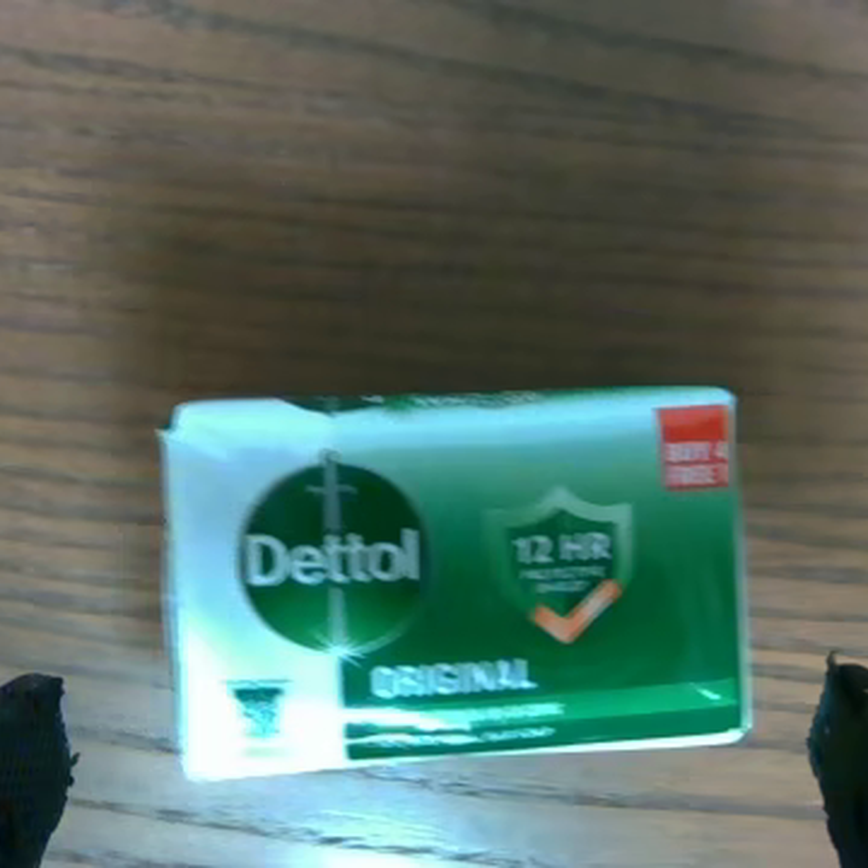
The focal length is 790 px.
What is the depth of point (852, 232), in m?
0.14
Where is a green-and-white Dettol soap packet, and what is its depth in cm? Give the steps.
Location: (459, 582)
Endpoints: (173, 592), (741, 558)
Span in the image = √((741 - 173)² + (592 - 558)²) = 569 px
True span ≈ 8.4 cm
Depth = focal length × true span / span in the image = 790 × 8.4 / 569 = 11.7 cm
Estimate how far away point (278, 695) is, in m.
0.11
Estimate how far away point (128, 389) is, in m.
0.14
